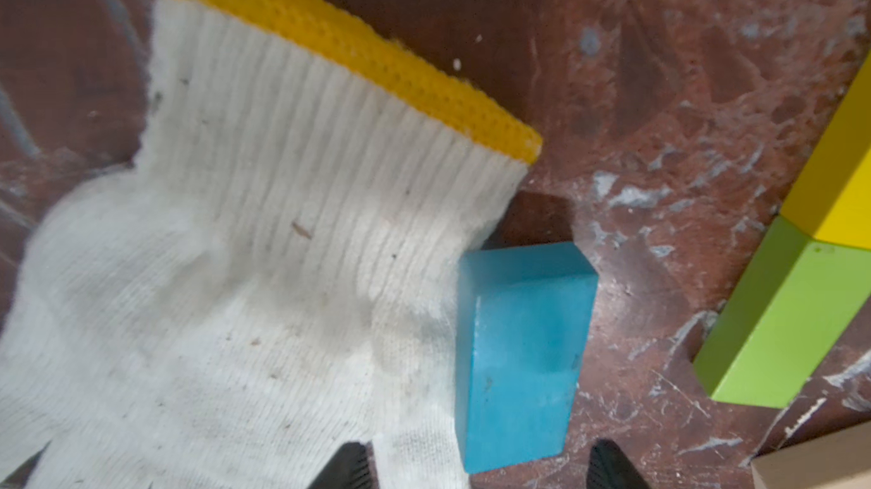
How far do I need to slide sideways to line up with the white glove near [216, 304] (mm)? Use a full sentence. Laterally, the white glove near [216, 304] lies away from the gripper tips by 61 mm to the left.
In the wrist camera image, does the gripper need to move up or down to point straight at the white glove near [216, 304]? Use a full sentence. Going by the hand-eye camera, the hand must shift toward the white glove near [216, 304] up.
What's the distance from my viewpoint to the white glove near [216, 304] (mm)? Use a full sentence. From where the picture was taken, the white glove near [216, 304] is about 99 mm away.
